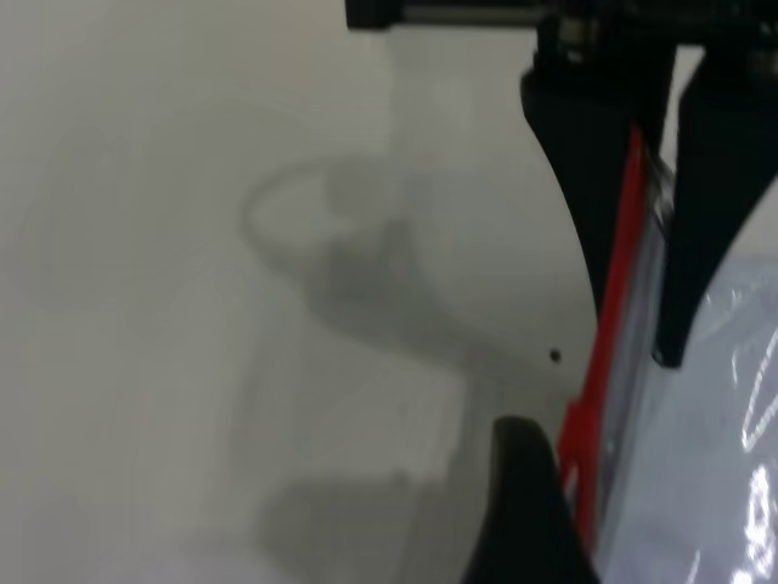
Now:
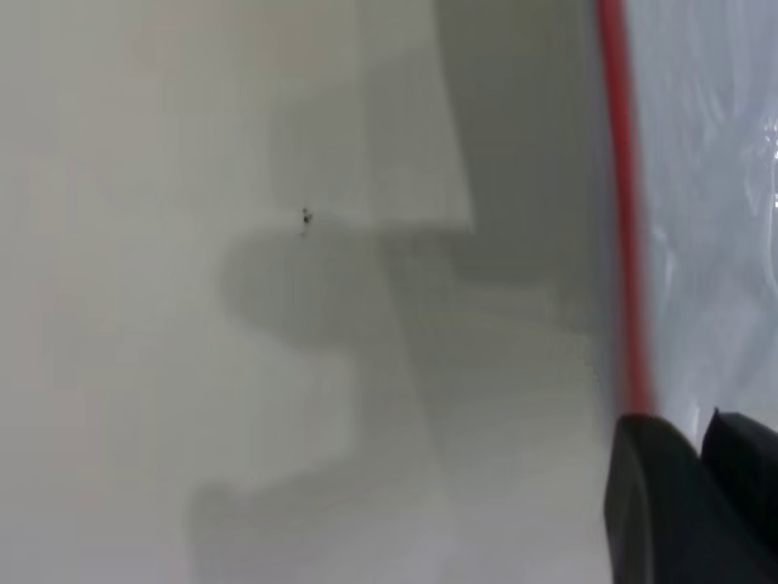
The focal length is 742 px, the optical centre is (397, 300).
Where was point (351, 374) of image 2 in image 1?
out of view
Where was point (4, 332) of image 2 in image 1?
out of view
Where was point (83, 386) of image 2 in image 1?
out of view
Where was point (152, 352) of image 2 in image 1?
out of view
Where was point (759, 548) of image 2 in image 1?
on the gripper
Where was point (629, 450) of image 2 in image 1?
on the gripper
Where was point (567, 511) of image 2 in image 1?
out of view
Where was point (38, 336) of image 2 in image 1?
out of view
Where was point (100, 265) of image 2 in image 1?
out of view
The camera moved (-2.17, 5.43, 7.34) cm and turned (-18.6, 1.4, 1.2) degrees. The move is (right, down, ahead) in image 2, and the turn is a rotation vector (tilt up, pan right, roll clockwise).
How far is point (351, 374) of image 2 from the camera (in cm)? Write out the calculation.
Same point in image 1: out of view, so can't triangulate
Depth by eye ≈ 20.1 cm
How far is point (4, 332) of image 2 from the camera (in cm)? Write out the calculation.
Same point in image 1: out of view, so can't triangulate
Depth by eye ≈ 19.5 cm
